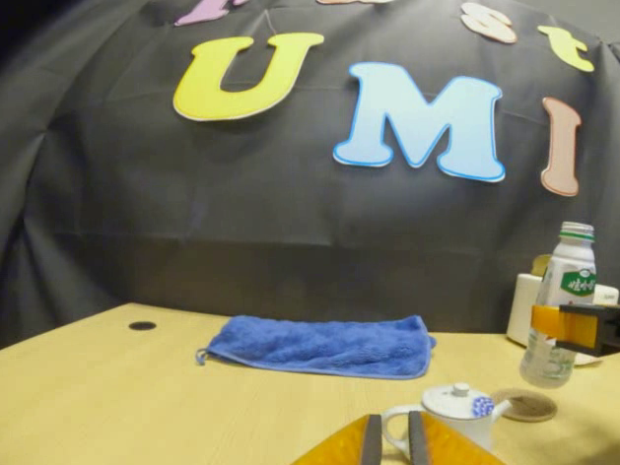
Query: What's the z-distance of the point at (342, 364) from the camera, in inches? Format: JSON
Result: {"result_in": 17.1}
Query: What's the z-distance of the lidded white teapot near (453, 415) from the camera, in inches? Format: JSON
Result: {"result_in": 7.3}
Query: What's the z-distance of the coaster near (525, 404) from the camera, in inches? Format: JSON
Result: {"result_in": 11.0}
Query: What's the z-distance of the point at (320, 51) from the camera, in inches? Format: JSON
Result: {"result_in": 27.6}
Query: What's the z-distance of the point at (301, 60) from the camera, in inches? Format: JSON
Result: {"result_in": 26.6}
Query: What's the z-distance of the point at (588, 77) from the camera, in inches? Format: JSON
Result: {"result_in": 22.5}
